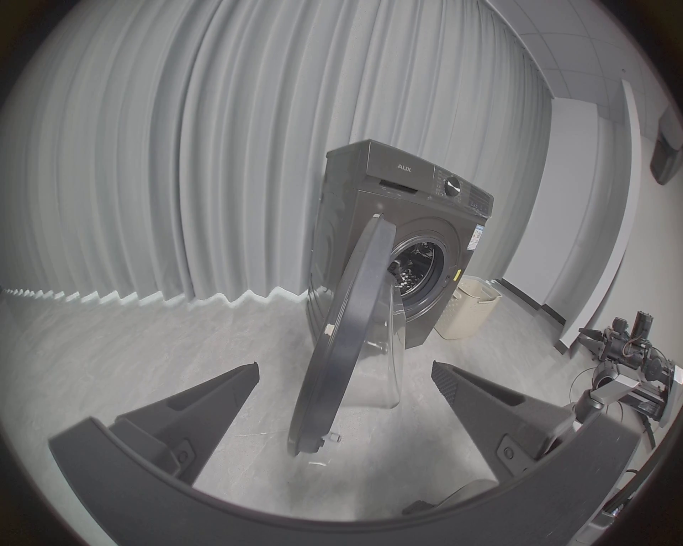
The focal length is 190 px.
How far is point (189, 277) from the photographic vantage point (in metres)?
0.812

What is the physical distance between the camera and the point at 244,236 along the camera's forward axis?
890mm

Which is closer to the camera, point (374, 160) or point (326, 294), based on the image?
point (374, 160)

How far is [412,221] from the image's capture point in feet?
1.703

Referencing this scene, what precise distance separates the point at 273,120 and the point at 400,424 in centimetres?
135.4

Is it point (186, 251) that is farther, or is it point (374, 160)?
point (186, 251)

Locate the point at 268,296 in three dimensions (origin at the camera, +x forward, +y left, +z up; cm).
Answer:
(109.6, 44.5, -15.1)

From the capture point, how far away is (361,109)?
27.57 inches

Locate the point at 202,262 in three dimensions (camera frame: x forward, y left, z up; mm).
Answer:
(840, 724, 53)

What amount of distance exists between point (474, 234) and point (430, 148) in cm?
70.2

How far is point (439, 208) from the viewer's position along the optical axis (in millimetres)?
511

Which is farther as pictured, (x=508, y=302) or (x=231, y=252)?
(x=508, y=302)

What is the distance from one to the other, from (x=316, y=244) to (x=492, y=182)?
162.0cm

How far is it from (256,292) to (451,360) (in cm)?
120.7

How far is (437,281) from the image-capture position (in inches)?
27.99

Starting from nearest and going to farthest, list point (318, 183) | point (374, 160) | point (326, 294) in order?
1. point (374, 160)
2. point (326, 294)
3. point (318, 183)

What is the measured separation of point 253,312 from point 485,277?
8.116 feet

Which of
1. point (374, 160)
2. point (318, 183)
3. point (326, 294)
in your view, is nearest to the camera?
point (374, 160)

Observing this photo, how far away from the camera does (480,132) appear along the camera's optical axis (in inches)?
37.05

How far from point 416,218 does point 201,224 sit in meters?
0.938

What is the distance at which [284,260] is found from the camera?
1037 mm

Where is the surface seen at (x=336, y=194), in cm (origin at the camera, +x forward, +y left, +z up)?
(57.4, 1.2, 25.5)

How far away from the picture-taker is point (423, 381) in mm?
762
